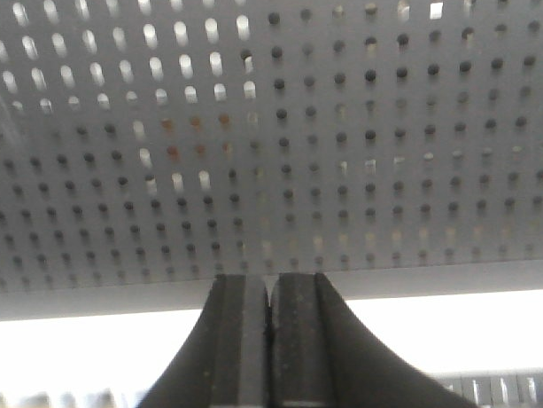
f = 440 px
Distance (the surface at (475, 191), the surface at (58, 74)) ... 241 mm
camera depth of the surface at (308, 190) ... 258 mm
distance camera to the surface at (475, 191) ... 256 mm
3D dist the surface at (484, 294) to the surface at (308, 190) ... 131 mm
